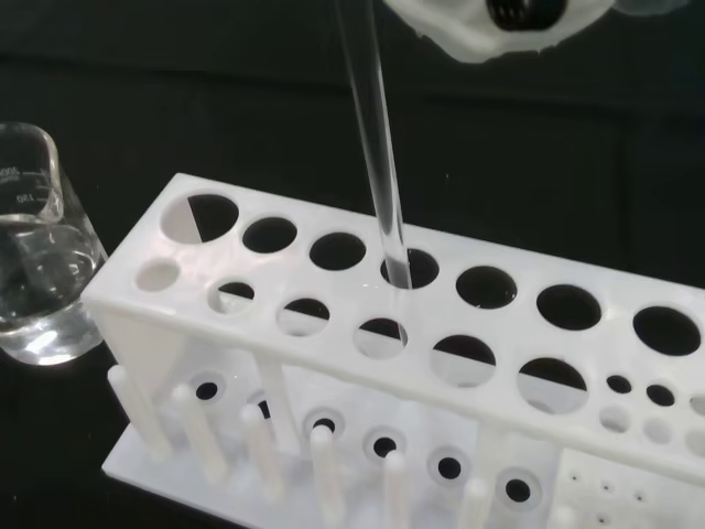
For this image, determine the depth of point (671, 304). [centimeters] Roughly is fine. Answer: Roughly 23 centimeters
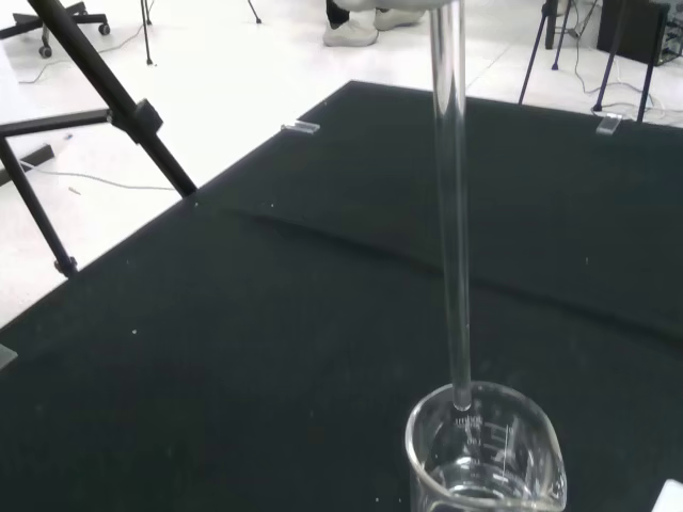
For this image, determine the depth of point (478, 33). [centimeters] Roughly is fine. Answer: Roughly 302 centimeters
